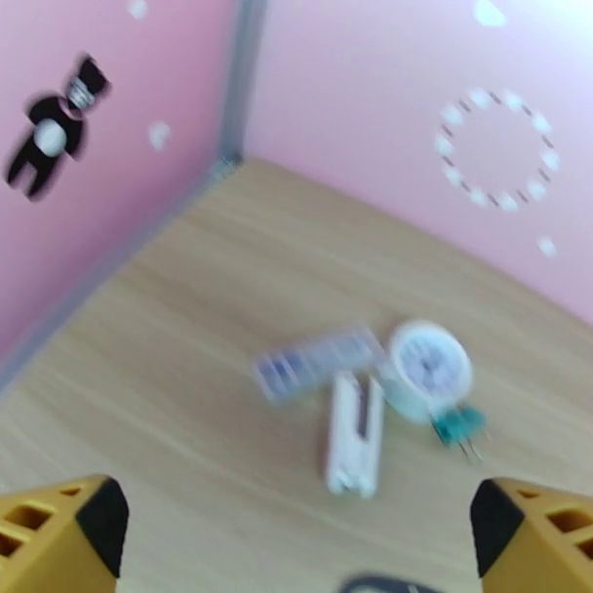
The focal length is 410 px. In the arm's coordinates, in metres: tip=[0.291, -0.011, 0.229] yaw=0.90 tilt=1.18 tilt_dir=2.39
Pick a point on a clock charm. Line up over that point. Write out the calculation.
Clock charm: at (428, 366)
Where the gripper would land: (240, 561)
Offset right in the picture: about 0.167 m
Offset up in the picture: about 0.177 m
Picture right, in the arm's axes = (cos(yaw), sin(yaw)) = (cos(0.90), sin(0.90)) = (0.622, 0.783)
Picture up, in the arm's axes = (-sin(yaw), cos(yaw)) = (-0.783, 0.622)
Move = offset right * picture right + offset up * picture up = 0.167 * (0.622, 0.783) + 0.177 * (-0.783, 0.622) = (-0.035, 0.241) m
Goal = tip + move = (0.291, -0.011) + (-0.035, 0.241) = (0.256, 0.230) m
Distance to move = sqrt((-0.035)^2 + 0.241^2) = 0.244 m
Lined up already (within 0.02 m)? 0.244 >= 0.02, so no
